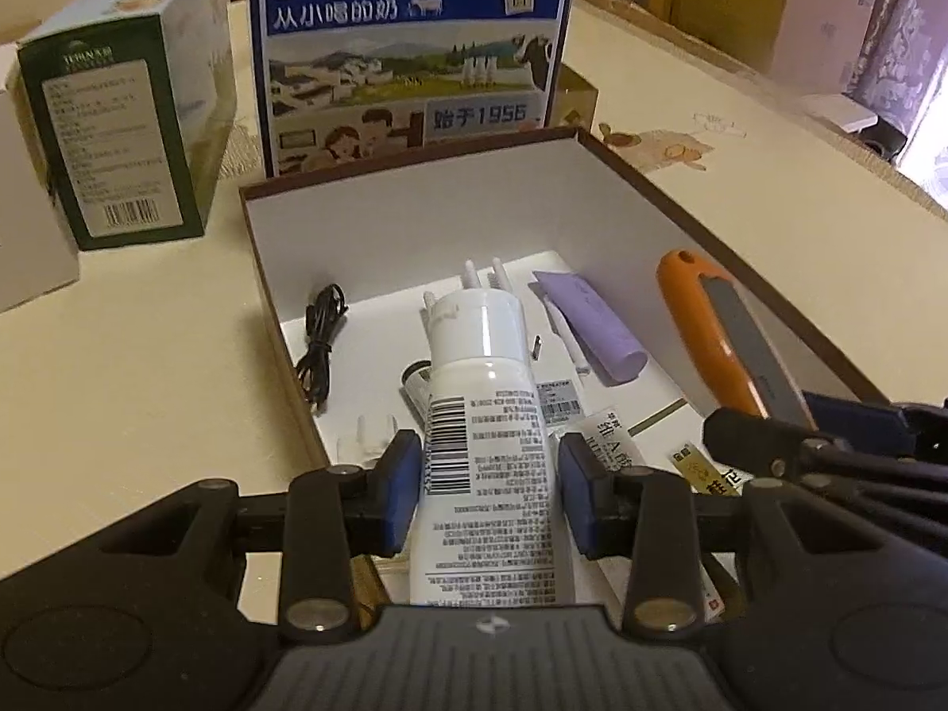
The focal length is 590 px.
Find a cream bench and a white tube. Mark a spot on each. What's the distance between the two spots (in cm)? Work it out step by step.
Cream bench: pixel (71, 400), depth ≈ 33.0 cm
White tube: pixel (482, 432), depth ≈ 14.4 cm
Difference across the image ≈ 28.8 cm
Depth difference = 33.0 - 14.4 = 18.6 cm
Total distance = √(difference across the image² + depth difference²) = √(28.8² + 18.6²) = 34.3 cm
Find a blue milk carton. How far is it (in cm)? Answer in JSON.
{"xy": [413, 27], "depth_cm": 36.2}
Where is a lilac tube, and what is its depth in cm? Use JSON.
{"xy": [592, 326], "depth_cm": 40.1}
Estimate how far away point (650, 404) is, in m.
0.382
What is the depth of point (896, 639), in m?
0.046
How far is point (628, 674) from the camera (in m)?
0.051
